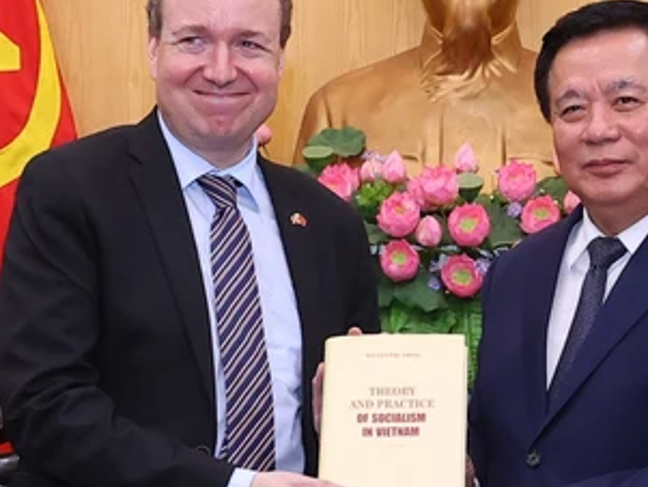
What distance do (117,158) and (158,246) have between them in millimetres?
131

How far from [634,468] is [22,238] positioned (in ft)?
2.48

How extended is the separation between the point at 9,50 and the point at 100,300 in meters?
2.09

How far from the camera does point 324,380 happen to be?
6.50 ft

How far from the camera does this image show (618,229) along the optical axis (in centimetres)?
203

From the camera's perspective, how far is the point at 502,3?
3.82 m

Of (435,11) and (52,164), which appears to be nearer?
(52,164)

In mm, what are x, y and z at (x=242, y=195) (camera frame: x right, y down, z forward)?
(-100, -59, 2120)

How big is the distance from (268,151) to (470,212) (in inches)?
44.3

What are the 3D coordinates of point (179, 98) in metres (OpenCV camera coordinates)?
(-0.17, -0.17, 2.05)

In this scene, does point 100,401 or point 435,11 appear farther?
point 435,11

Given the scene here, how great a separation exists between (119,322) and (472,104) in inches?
77.0

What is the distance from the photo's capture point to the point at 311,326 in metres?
2.06

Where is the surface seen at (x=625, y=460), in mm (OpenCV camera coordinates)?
(339, 243, 1893)

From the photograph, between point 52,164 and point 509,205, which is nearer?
point 52,164

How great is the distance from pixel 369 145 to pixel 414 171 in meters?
0.23

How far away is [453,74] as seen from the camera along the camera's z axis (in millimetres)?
3872

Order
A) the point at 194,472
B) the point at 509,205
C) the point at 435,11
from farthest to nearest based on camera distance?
1. the point at 435,11
2. the point at 509,205
3. the point at 194,472

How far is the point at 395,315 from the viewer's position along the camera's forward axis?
10.5ft

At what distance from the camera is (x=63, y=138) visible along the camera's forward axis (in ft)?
12.9

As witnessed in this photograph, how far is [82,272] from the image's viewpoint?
1992 millimetres

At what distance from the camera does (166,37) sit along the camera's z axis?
2068 mm

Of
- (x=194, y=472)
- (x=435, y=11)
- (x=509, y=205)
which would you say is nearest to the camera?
(x=194, y=472)
